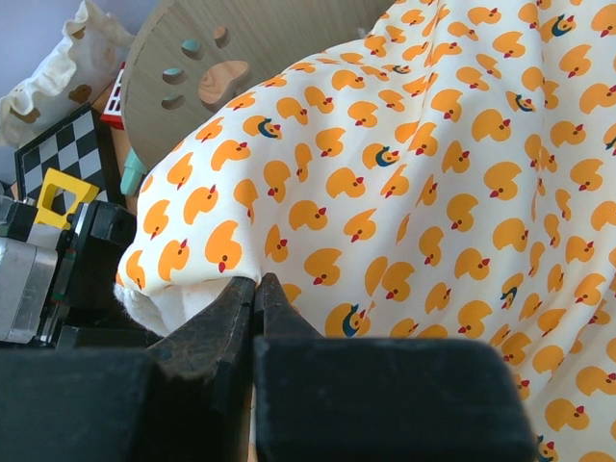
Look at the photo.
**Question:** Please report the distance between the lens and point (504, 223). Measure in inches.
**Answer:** Looks like 8.0 in.

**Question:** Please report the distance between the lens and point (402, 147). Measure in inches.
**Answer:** Looks like 7.6 in.

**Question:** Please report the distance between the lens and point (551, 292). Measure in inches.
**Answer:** Looks like 9.0 in.

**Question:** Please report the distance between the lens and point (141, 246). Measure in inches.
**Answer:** Looks like 6.2 in.

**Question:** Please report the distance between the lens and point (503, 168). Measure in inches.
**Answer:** Looks like 8.0 in.

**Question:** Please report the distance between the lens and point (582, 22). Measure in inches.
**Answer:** Looks like 9.8 in.

